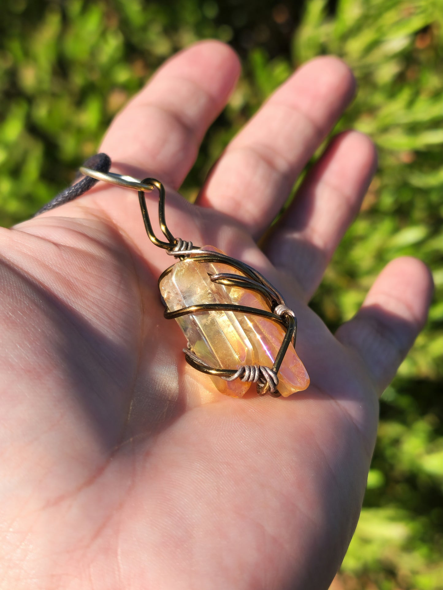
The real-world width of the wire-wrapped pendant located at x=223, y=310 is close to 1 inch.
